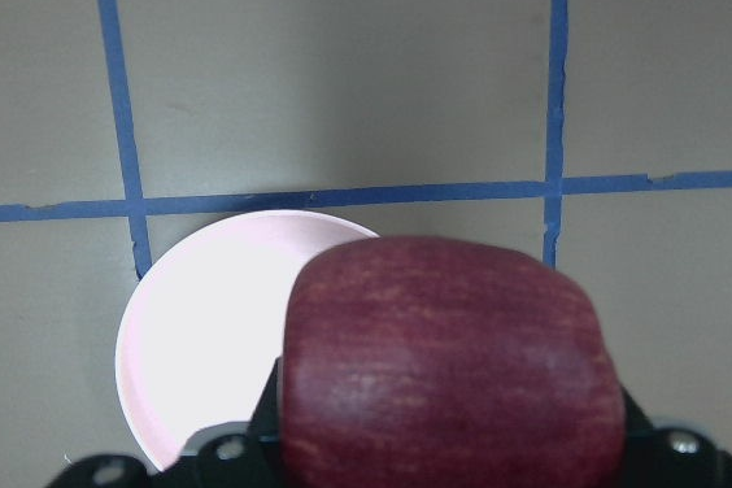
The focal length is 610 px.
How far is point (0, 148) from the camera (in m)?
0.343
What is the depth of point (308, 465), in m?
0.113
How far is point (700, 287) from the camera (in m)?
0.370
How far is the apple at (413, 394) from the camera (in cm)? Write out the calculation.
Actual size ≈ 6.8 cm
Edges: (280, 394), (621, 394)
Apparent size = 621 - 280 = 341 px
Distance = focal length · actual size / apparent size = 610 · 6.8 / 341 = 12.2 cm
